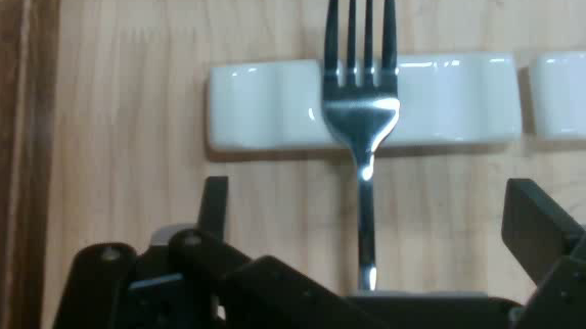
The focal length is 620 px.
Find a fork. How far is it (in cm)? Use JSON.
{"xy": [364, 94], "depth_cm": 22.7}
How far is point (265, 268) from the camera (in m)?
0.11
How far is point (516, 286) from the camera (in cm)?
21.9
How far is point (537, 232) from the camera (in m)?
0.15
